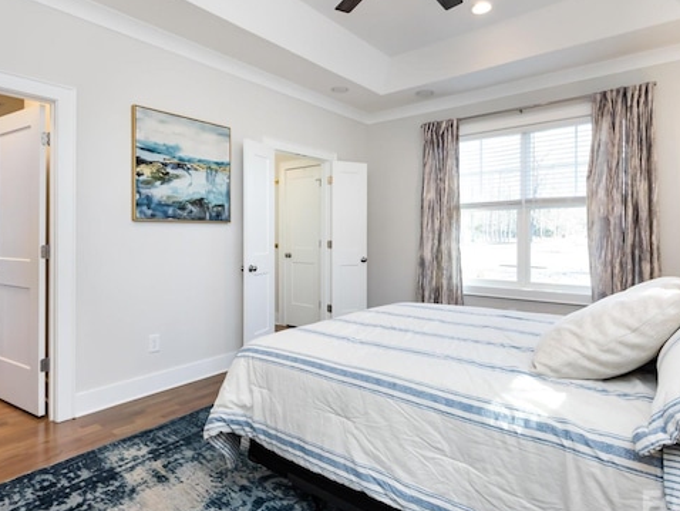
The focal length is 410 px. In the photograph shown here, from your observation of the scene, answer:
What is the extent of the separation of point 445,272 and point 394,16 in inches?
101

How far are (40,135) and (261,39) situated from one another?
5.55 ft

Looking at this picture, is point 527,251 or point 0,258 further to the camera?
point 527,251

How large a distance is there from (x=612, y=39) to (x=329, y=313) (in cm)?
364

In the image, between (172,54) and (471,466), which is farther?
(172,54)

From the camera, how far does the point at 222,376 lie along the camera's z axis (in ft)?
11.9

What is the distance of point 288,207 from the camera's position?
18.0 feet

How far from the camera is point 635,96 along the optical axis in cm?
344

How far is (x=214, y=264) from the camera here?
3.57 m

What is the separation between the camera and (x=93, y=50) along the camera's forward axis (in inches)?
106

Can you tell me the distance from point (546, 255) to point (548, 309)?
52 centimetres

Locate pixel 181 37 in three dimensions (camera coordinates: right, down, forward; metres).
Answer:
(-1.24, -1.71, 3.12)

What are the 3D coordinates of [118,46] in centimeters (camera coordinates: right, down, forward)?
(-157, -149, 283)

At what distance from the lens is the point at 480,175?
14.4 feet

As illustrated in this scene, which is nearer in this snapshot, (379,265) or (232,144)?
(232,144)

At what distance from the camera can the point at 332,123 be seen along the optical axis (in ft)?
15.5

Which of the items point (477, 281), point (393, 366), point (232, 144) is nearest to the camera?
point (393, 366)

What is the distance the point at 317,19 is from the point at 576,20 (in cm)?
212

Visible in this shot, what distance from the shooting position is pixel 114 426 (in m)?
2.61

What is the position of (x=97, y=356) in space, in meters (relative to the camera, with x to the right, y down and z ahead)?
(-1.66, 0.68, 2.84)

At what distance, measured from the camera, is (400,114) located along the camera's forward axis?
4.93m

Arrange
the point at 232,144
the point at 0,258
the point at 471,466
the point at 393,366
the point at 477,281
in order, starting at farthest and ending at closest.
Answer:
the point at 477,281 → the point at 232,144 → the point at 0,258 → the point at 393,366 → the point at 471,466

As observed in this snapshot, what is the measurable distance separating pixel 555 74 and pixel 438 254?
6.79 ft
